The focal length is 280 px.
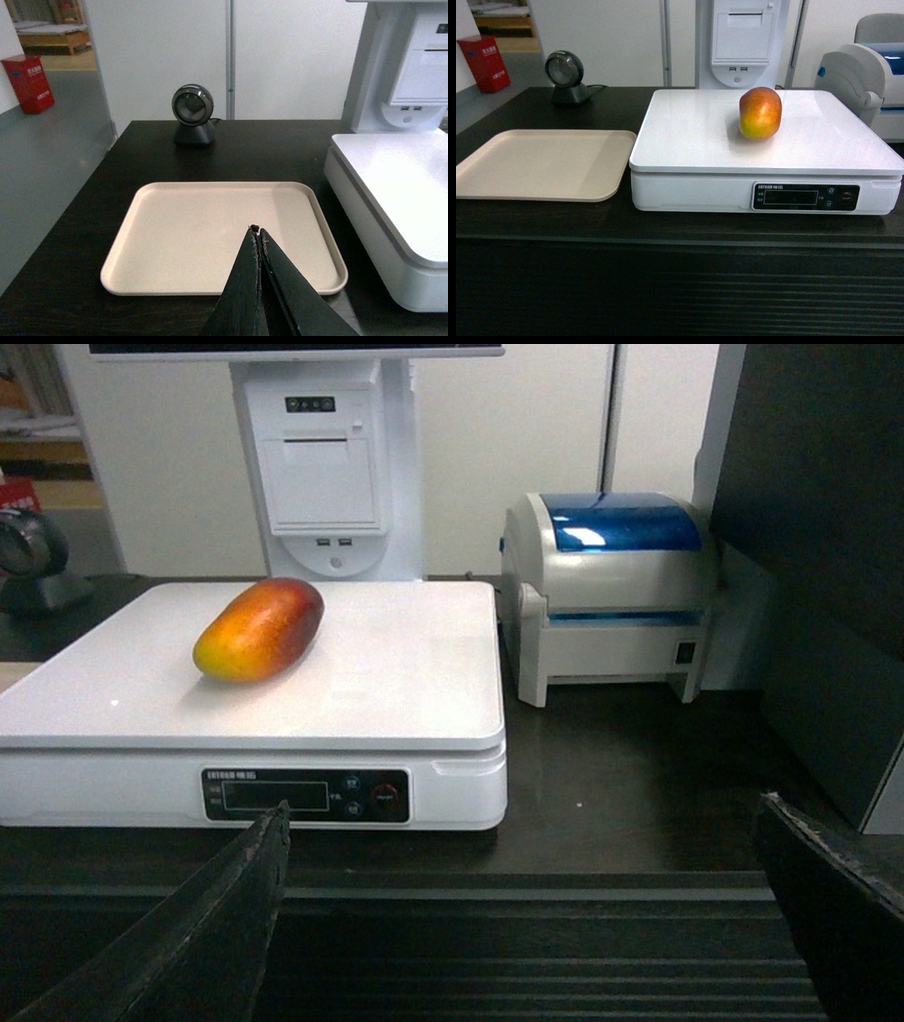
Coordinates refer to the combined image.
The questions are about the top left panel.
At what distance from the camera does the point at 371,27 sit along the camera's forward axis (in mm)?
500

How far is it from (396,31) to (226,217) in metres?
0.420

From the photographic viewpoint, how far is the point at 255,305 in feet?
0.215

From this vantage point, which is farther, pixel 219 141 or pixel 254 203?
pixel 219 141

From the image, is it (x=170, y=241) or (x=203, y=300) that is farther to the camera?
(x=170, y=241)

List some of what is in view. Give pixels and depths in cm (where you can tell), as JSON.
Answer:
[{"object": "beige tray", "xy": [189, 239], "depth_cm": 40.4}, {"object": "white scale", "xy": [392, 189]}, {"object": "round barcode scanner", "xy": [194, 113], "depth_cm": 61.5}]

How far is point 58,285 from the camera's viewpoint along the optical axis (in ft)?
1.119

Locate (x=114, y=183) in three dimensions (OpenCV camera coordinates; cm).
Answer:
(-21.6, 1.9, 52.2)

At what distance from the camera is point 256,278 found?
2.97 inches

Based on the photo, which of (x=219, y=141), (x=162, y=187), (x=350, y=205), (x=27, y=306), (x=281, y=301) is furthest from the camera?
(x=219, y=141)

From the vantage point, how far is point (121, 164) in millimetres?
581

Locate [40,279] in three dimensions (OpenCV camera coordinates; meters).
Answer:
(-0.236, 0.133, 0.347)

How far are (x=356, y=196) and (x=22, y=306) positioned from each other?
432 mm

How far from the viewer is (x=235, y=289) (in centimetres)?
7.1

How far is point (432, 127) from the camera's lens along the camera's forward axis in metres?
0.574

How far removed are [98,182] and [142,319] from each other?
0.304 metres

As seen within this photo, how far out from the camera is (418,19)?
431mm

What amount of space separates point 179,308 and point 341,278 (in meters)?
0.194
